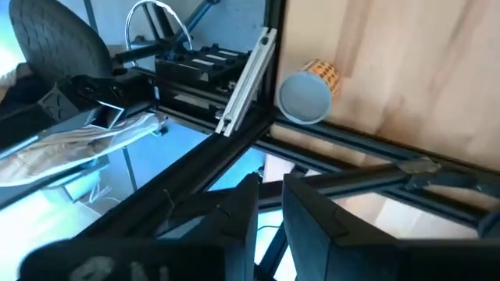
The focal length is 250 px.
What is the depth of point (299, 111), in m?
0.316
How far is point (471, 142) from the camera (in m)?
0.279
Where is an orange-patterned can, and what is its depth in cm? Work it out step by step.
Pixel: (308, 92)
Endpoints: (284, 113), (338, 74)
Apparent size = sqrt((338 - 284)**2 + (113 - 74)**2) = 67 px
Actual size ~ 8.1 cm
Distance = focal length * actual size / apparent size = 250 * 8.1 / 67 = 30.2 cm
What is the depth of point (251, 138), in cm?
33.1
